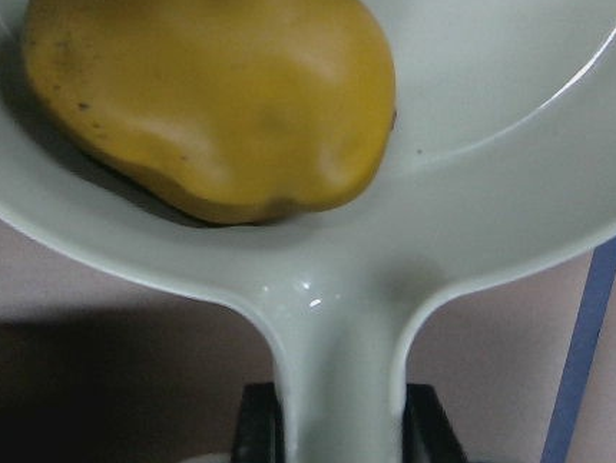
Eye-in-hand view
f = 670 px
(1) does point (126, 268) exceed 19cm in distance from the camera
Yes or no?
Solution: No
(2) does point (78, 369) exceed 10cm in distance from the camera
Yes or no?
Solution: Yes
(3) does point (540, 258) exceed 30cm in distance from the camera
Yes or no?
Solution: No
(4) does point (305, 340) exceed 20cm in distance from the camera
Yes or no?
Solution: No
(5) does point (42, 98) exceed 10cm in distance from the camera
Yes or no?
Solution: Yes
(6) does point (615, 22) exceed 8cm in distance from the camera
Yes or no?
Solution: Yes
